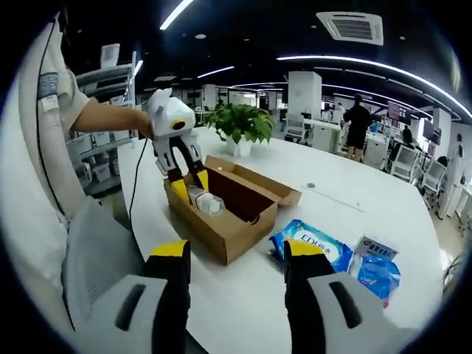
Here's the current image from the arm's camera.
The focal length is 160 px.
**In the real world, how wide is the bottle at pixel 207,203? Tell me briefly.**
The bottle at pixel 207,203 is roughly 30 mm across.

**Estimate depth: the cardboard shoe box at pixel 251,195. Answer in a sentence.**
In camera coordinates, the cardboard shoe box at pixel 251,195 has a depth of 383 mm.

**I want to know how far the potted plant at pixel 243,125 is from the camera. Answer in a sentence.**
Relative to the camera, the potted plant at pixel 243,125 sits at a depth of 758 mm.

